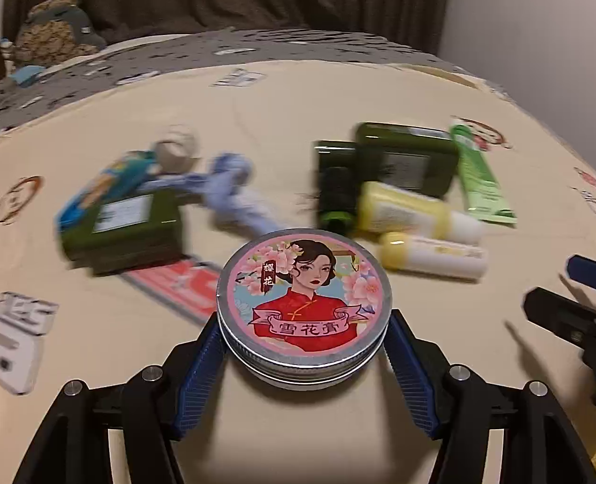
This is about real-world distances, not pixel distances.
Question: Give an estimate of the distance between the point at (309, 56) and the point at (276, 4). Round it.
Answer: 97cm

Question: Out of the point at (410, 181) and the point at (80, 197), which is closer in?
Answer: The point at (80, 197)

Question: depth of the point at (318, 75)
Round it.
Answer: 40cm

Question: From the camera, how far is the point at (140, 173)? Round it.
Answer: 18cm

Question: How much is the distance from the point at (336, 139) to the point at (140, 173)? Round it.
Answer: 17cm

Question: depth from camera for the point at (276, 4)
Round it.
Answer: 107cm

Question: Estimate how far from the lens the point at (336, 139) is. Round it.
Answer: 26cm

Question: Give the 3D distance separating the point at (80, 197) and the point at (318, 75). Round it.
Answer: 39cm

